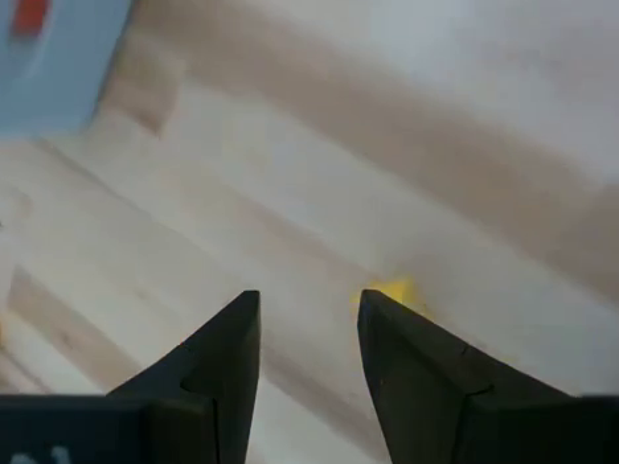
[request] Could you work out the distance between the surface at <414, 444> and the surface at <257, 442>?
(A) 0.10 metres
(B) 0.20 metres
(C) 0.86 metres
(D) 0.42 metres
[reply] B
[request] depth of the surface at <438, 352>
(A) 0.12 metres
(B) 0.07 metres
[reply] B
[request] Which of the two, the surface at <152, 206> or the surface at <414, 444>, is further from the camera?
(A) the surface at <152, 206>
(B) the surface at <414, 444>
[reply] A
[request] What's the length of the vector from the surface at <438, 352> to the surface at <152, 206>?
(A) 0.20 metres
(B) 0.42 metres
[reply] A
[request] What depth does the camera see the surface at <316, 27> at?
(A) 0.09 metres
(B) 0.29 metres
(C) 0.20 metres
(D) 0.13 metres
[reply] C
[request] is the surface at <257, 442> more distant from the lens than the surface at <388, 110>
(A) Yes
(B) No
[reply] A
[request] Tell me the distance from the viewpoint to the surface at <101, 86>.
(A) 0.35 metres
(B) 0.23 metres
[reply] B
